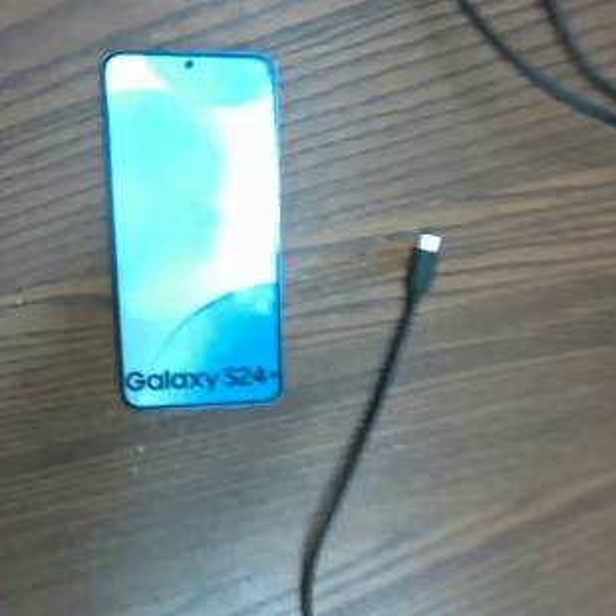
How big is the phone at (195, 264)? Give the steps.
Physical size ≈ 15.6 cm
Endpoints: (188, 52), (201, 405)
Apparent size = sqrt((201 - 188)^2 + (405 - 52)^2) = 353 px
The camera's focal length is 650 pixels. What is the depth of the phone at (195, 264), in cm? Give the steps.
Depth = focal length * physical size / apparent size = 650 * 15.6 / 353 = 28.7 cm
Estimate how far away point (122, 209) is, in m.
0.284
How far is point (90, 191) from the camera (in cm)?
28.8
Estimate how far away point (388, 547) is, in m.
0.341
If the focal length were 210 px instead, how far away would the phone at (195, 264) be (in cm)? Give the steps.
Depth = focal length * physical size / apparent size = 210 * 15.6 / 353 = 9.3 cm
